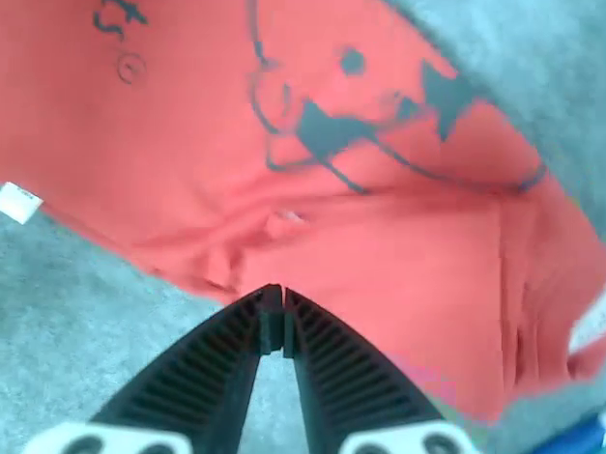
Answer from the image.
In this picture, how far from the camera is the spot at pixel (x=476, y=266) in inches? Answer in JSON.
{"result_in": 8.0}

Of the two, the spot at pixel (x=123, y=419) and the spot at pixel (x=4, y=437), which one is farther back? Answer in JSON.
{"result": "spot at pixel (x=4, y=437)"}

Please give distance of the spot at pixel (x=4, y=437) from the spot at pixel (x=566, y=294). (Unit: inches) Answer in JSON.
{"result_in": 12.7}

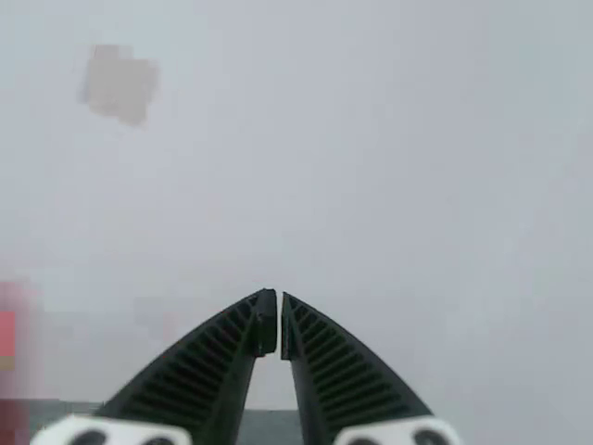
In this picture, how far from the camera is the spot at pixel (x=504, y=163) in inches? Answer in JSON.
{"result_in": 18.6}

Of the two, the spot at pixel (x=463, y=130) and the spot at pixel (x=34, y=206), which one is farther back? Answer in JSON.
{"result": "spot at pixel (x=463, y=130)"}

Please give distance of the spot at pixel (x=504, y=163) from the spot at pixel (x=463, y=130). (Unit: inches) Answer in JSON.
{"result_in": 2.7}

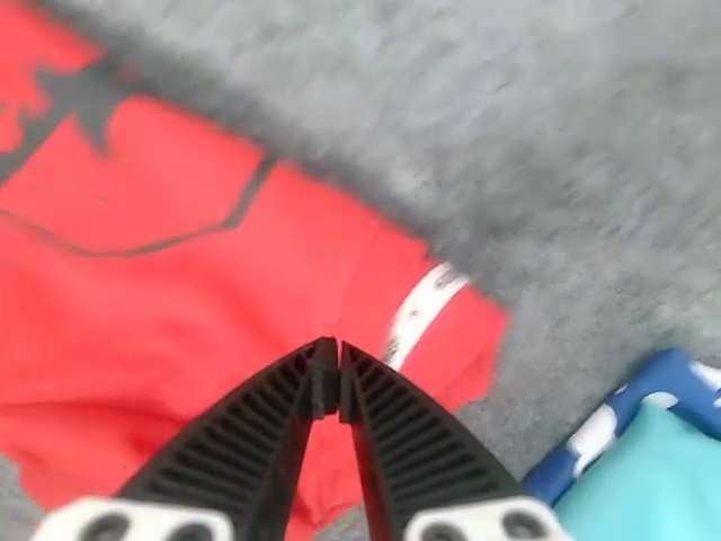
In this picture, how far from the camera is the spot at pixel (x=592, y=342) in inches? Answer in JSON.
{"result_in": 7.3}

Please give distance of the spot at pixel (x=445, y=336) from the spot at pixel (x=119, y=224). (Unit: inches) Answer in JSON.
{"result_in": 4.3}

